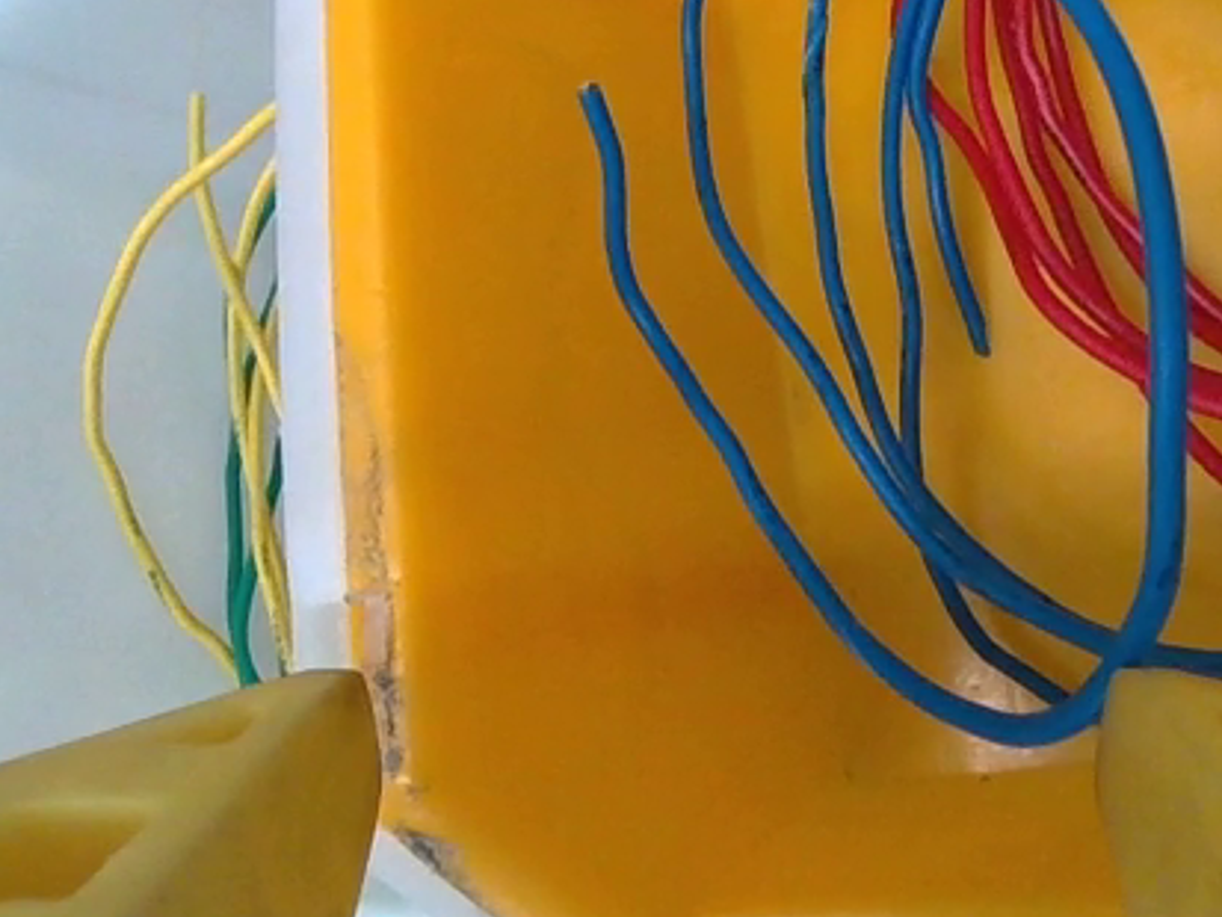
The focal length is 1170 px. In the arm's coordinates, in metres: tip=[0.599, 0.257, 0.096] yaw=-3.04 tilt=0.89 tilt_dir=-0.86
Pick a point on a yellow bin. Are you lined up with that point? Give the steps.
Yellow bin: at (554, 690)
Where the gripper would land if lowered vertically: (1043, 667)
Offset right in the image ≈ -0.034 m
Offset up in the image ≈ -0.001 m
Image right, in the arm's axes = (cos(yaw), sin(yaw)) = (cos(-3.04), sin(-3.04)) = (-0.995, -0.101)
Image up, in the arm's axes = (-sin(yaw), cos(yaw)) = (0.101, -0.995)
Move = offset right × image right + offset up × image up = -0.034 × (-0.995, -0.101) + (-0.001) × (0.101, -0.995) = (0.034, 0.004) m
Target = tip + move = (0.599, 0.257) + (0.034, 0.004) = (0.633, 0.261) m
Distance to move = √(0.034² + 0.004²) = 0.034 m
Lined up (within 0.02 m)? 0.034 ≥ 0.02, so no
